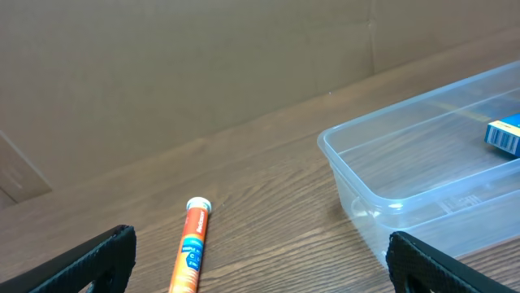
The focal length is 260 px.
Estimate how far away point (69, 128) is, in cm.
55.7
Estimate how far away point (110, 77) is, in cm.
52.7
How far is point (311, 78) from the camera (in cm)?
61.2
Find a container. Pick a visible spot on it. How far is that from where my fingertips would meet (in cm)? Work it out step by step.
Where the fingertips would meet: pixel (258, 241), depth ~ 9.5 cm
Container: pixel (422, 155), depth ~ 35.8 cm
Forward = object depth - fingertip depth = 35.8 - 9.5 = 26.3 cm
Right of the fingertips ~ 22.1 cm
Down from the fingertips ~ -2.4 cm
Straight-line distance = sqrt(forward**2 + right**2 + down**2) = sqrt(26.3**2 + 22.1**2 + (-2.4)**2) = 34.4 cm
